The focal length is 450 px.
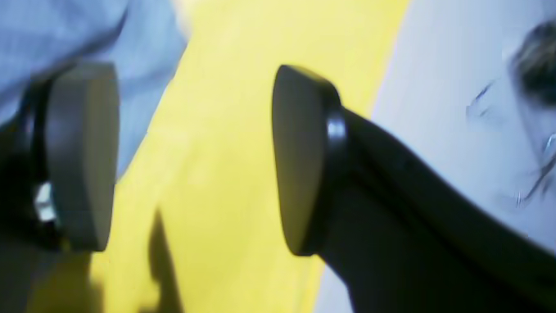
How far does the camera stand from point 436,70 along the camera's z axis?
517 mm

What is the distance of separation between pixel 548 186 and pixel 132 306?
56.2 cm

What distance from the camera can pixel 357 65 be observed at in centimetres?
44.3

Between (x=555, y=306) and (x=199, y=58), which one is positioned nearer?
(x=555, y=306)

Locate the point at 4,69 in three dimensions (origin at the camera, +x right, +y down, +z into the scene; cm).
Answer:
(-17.2, -5.4, 25.4)

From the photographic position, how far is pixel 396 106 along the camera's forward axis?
18.79 inches

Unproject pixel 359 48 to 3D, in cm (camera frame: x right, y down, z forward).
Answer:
(7.5, -10.4, 44.3)

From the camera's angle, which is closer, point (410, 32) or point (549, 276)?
point (549, 276)

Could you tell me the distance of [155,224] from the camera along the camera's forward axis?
1.051ft

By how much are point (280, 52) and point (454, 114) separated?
0.24 metres

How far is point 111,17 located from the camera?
0.29 m

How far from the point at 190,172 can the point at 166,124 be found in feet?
0.14

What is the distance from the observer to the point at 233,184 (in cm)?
36.1

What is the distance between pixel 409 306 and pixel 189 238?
0.910 feet

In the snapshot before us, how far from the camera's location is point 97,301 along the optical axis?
29.5 centimetres

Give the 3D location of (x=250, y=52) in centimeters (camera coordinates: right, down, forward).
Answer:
(-2.4, -8.6, 36.7)

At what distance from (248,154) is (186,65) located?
89mm

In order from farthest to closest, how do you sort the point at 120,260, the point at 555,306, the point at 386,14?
1. the point at 386,14
2. the point at 120,260
3. the point at 555,306

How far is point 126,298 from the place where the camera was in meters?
0.31

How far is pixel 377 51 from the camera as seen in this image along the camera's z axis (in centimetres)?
46.0

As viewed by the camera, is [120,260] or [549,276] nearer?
[549,276]

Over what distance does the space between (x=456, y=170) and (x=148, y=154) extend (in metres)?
0.36

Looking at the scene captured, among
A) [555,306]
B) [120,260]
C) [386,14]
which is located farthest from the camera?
[386,14]
